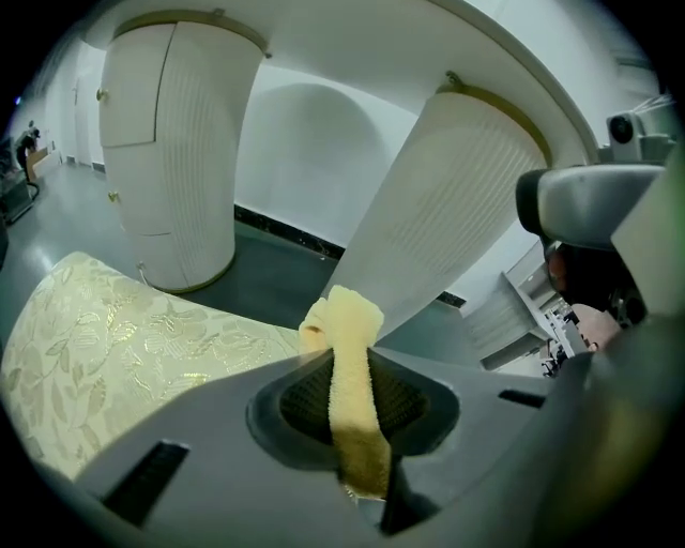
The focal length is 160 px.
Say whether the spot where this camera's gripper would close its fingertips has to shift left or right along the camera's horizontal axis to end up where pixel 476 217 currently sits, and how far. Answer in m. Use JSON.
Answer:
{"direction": "right", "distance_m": 0.203}

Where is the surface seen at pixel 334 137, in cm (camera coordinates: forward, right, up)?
(51.9, -4.2, 52.3)

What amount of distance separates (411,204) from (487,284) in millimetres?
1087

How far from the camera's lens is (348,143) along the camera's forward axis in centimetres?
53.2

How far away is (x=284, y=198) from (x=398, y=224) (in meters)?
0.62

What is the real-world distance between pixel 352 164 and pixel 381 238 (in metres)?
0.45

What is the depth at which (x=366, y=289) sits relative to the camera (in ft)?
1.26

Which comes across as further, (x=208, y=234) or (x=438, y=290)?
(x=208, y=234)

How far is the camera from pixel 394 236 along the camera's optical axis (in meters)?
0.30

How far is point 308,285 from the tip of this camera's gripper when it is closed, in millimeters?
620

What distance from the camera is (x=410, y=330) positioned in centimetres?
78.0

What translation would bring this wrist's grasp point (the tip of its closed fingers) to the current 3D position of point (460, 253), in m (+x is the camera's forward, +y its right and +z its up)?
(0.145, 0.201, 0.087)

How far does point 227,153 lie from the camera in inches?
12.04

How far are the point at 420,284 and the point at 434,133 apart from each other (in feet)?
0.92

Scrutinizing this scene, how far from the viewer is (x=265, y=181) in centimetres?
64.3

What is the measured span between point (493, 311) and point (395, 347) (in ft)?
2.65

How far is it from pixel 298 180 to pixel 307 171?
0.06 meters

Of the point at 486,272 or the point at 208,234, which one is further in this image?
the point at 486,272

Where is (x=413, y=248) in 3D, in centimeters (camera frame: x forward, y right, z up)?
(28.4, 12.7, 4.3)

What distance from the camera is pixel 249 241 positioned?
0.72 metres

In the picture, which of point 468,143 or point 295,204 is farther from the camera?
point 295,204

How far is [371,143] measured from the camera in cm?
52.4

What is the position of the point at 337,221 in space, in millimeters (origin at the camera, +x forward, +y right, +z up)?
(751, -37, 244)

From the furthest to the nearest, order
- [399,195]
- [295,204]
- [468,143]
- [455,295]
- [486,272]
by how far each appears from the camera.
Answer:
[455,295]
[486,272]
[295,204]
[399,195]
[468,143]

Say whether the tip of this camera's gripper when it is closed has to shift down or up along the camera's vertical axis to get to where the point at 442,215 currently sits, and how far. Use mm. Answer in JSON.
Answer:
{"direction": "up", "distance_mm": 145}

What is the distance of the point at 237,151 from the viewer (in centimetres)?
35.8

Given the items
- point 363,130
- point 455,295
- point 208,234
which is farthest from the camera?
point 455,295
